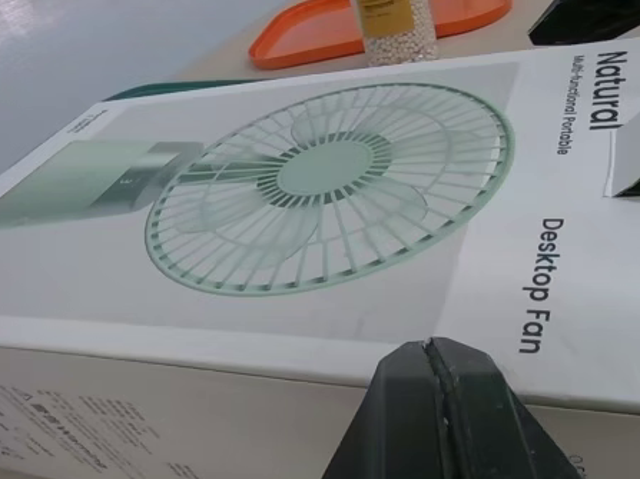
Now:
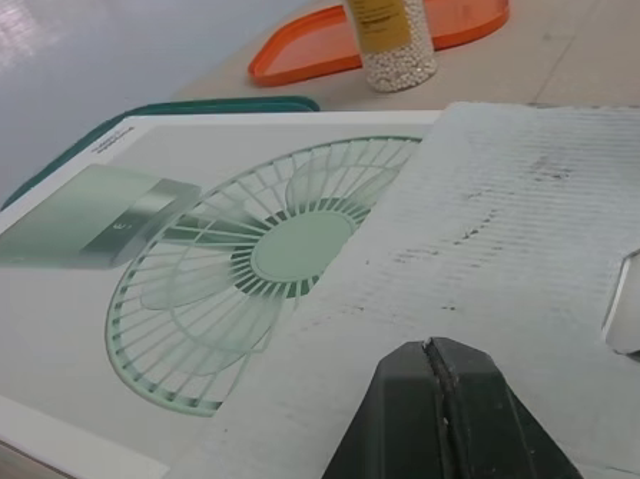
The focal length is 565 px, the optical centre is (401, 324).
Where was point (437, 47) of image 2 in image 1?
[439, 35]
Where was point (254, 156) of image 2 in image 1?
[267, 114]
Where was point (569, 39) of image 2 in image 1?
hidden
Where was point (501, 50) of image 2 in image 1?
[502, 38]
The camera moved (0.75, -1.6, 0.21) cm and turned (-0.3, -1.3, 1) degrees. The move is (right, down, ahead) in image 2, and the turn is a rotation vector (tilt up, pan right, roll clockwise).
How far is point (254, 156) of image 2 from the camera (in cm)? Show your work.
Same point in image 1: (267, 114)
Lens distortion: small
Without the rotation = (267, 114) rotated by (0.3, 1.3, -1) degrees = (277, 114)
Disparity in y = 114 - 156 = -42 px
Pixels from centre = 114 - 324 = -210 px
Depth = (focal length × move down - pixels from centre × move ahead) / disparity = (565 × (-1.6) - (-210) × 0.21) / (-42) = (-904 - (-44.1)) / (-42) = -859.9 / (-42) = 20.5 cm
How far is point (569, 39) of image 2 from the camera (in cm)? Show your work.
Same point in image 1: hidden, so can't triangulate
Depth by eye ≈ 42.7 cm
